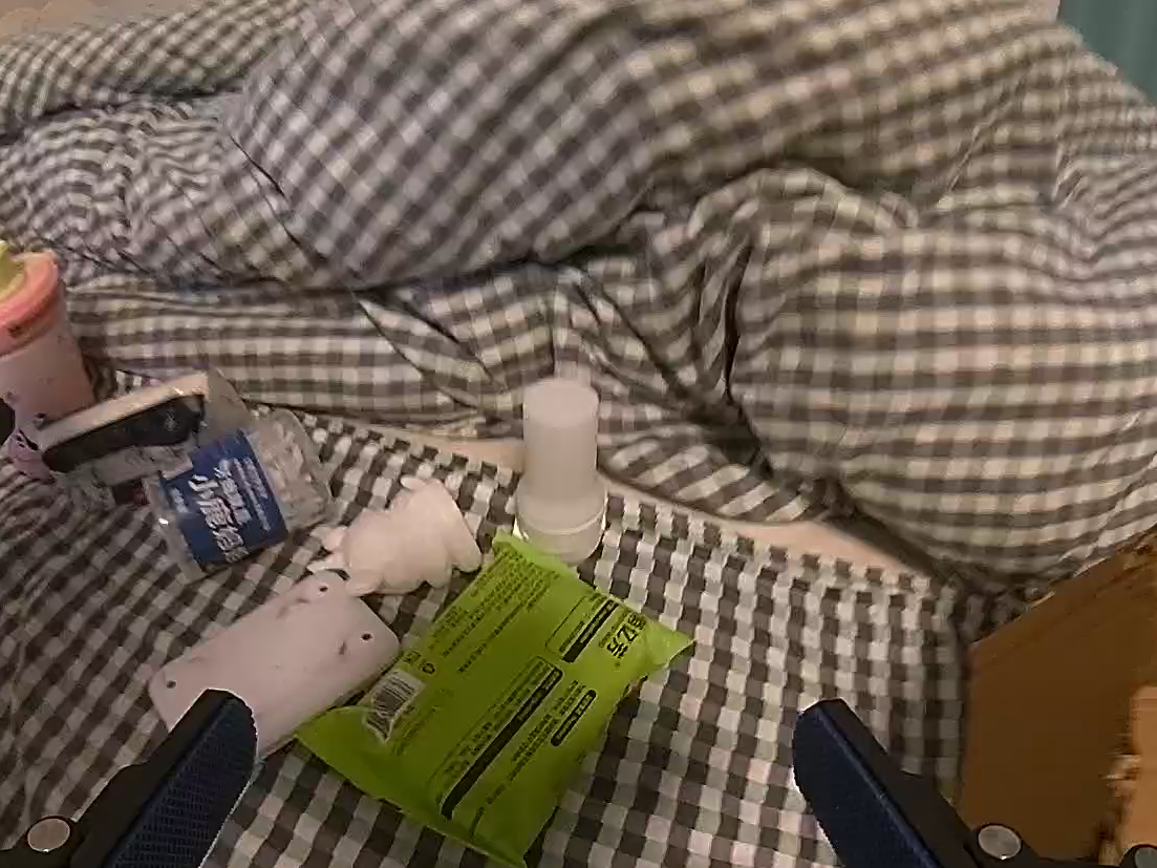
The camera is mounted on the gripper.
**Question:** If the image is covered over from the bottom upward, is the figurine hidden before the green wipes packet at column 496, row 687?
**Answer:** No

**Question:** Using the usual image convention with the origin at the top-left corner, which has a smaller row index: the figurine or the green wipes packet at column 496, row 687?
**Answer:** The figurine

